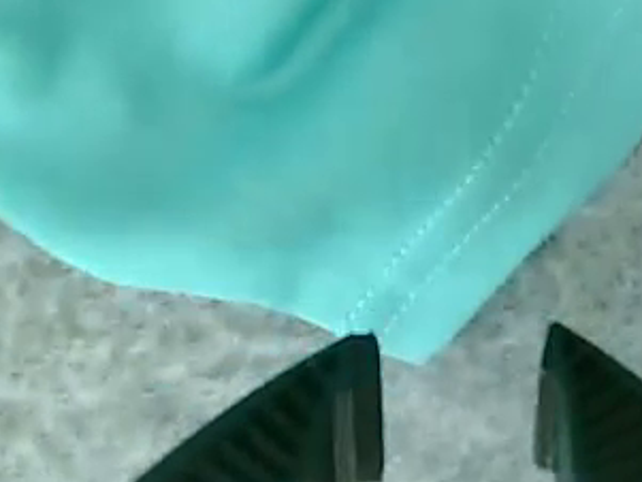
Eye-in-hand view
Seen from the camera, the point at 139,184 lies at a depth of 140 millimeters.
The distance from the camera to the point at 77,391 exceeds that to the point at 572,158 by 25 millimeters.
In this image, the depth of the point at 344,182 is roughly 143 millimeters.
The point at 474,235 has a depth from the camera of 148 millimeters.
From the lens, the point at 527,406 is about 168 millimeters away.
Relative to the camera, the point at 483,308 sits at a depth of 158 millimeters.
